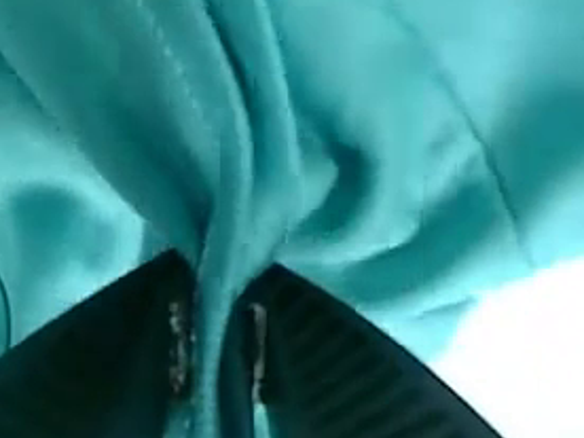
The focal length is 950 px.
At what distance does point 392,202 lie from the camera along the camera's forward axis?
14.5cm

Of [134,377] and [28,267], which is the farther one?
[28,267]

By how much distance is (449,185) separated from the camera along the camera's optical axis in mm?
148

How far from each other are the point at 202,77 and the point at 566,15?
0.054 m

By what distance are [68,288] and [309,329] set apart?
0.166 feet

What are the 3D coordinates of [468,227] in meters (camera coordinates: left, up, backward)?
(-0.027, -0.001, -0.149)

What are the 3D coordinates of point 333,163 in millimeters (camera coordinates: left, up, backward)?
(-6, 8, -144)

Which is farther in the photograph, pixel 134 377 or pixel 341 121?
pixel 341 121

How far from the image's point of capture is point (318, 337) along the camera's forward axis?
0.117 meters

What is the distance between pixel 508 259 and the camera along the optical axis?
0.151 m

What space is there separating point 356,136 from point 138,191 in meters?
0.033

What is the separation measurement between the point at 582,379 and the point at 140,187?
0.298ft

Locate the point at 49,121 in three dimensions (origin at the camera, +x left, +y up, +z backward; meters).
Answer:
(0.036, 0.014, -0.141)

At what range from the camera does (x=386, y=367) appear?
4.36 inches

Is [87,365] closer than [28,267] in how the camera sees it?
Yes

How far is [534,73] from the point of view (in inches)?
5.57

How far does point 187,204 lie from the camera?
0.140 meters

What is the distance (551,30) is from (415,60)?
2.0cm

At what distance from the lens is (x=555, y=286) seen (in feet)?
0.549

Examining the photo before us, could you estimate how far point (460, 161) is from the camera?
146 millimetres

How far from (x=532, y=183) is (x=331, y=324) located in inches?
1.78
